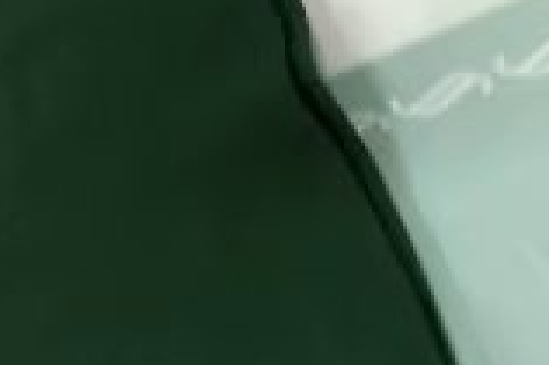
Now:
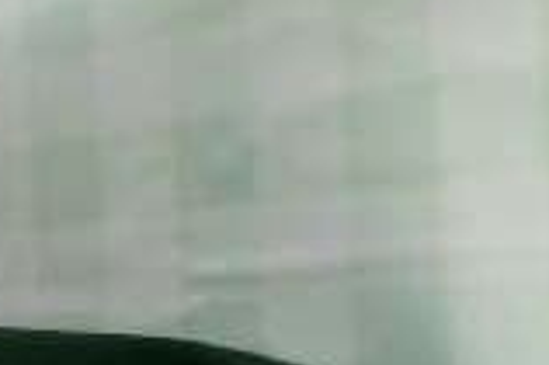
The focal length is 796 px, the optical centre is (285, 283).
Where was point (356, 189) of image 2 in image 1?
out of view
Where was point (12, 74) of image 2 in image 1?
out of view
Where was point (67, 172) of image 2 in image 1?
out of view
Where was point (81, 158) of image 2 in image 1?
out of view
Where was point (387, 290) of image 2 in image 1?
out of view
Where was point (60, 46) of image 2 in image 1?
out of view
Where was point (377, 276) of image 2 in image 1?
out of view
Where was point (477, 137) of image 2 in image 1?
out of view
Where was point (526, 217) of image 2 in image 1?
out of view
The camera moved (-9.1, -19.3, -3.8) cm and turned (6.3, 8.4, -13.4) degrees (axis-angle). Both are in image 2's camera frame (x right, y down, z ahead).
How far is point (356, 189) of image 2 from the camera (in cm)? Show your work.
Match in image 1: out of view, so can't triangulate
Estimated depth ≈ 33.6 cm
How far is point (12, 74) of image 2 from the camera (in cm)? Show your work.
Match in image 1: out of view, so can't triangulate
Estimated depth ≈ 40.4 cm
